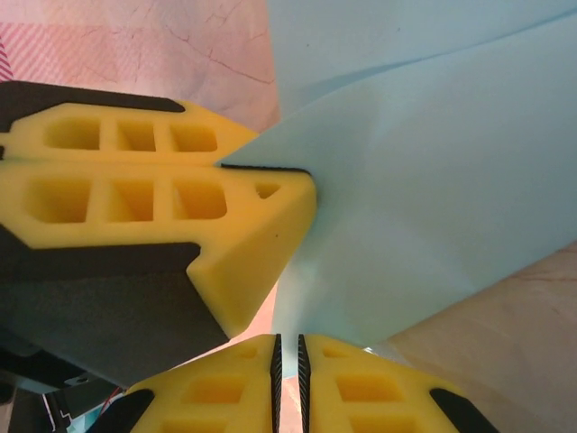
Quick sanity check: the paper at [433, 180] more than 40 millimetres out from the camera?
Yes.
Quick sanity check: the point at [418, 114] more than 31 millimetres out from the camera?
Yes.
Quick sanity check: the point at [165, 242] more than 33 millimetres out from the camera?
Yes.
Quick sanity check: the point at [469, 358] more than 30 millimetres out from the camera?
Yes.
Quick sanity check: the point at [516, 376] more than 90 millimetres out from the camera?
No.
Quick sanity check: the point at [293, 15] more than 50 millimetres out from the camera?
Yes.
